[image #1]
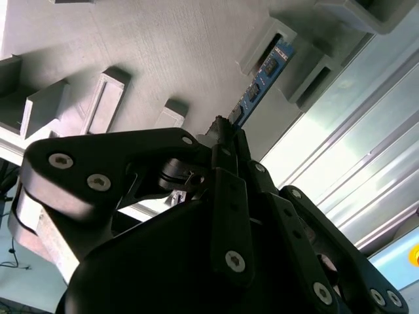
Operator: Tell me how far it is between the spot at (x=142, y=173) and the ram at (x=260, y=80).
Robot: 9 centimetres
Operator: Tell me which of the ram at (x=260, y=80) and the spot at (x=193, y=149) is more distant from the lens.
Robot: the ram at (x=260, y=80)
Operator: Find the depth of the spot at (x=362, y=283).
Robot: 9 centimetres
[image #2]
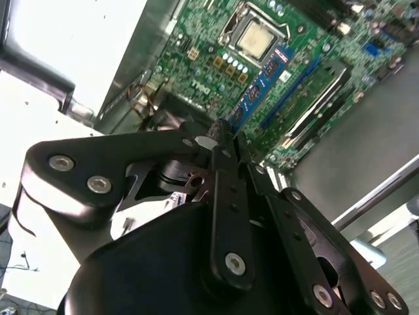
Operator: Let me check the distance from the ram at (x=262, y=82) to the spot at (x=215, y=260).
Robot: 11 centimetres
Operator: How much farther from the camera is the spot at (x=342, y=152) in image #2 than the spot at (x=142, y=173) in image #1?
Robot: 22 centimetres
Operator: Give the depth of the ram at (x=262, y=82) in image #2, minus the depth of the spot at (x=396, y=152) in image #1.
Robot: -7 centimetres
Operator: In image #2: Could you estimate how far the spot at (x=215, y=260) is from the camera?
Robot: 6 centimetres
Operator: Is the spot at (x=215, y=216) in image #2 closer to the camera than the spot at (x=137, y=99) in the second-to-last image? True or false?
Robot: true
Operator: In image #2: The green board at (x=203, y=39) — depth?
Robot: 31 centimetres
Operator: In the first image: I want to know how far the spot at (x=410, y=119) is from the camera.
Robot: 20 centimetres
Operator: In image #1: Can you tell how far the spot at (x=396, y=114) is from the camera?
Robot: 20 centimetres
